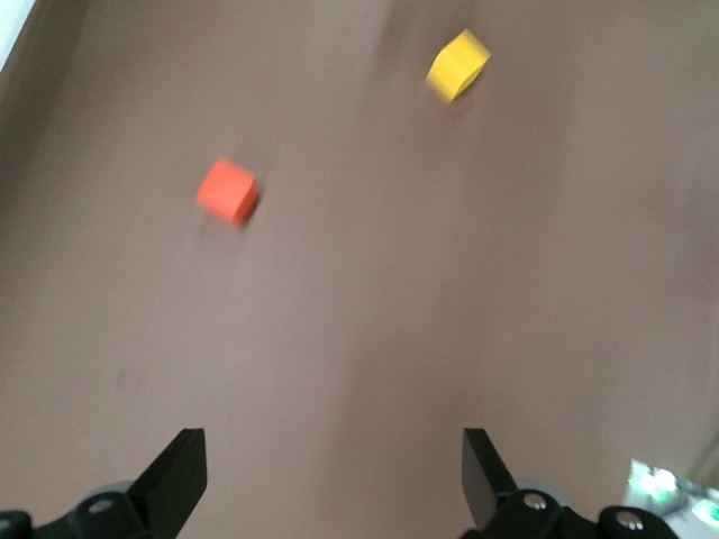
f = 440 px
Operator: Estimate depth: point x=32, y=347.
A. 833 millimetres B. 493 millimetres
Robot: B
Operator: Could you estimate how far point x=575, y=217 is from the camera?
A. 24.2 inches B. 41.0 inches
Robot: A
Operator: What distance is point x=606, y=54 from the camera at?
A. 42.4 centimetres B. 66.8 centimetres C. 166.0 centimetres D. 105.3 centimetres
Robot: B
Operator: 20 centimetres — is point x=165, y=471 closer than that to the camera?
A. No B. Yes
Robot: B
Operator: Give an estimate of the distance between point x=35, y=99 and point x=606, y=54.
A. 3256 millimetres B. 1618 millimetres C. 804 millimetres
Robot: C
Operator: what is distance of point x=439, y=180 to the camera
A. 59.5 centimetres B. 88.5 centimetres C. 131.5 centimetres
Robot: A
